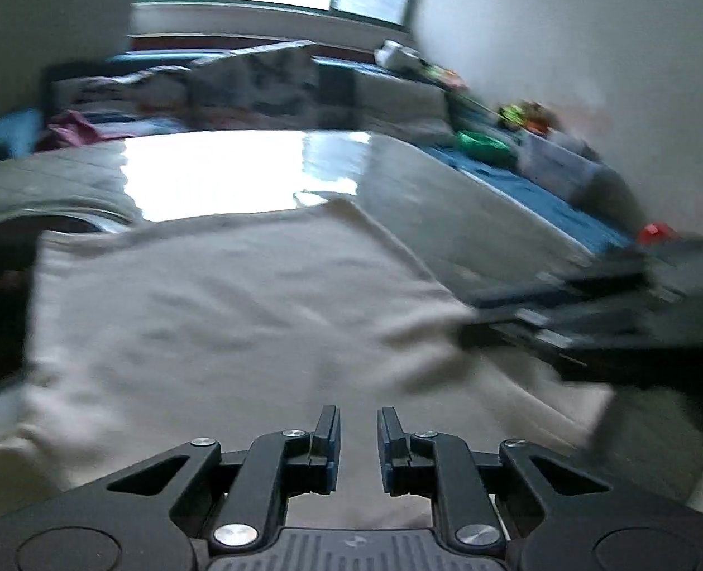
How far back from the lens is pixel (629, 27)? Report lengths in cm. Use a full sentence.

The distance from the camera to pixel (629, 27) is 147.2 centimeters.

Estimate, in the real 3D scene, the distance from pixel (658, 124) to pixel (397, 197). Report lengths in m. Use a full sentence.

Pixel (658, 124) and pixel (397, 197) are 1.918 meters apart.

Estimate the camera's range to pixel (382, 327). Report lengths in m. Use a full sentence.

The estimated depth of pixel (382, 327) from the camera is 0.262 meters.

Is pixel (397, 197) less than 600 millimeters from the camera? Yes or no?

yes

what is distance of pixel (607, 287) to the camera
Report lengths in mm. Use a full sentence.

Measured from the camera, pixel (607, 287) is 184 millimeters away.

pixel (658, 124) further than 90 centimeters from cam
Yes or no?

yes

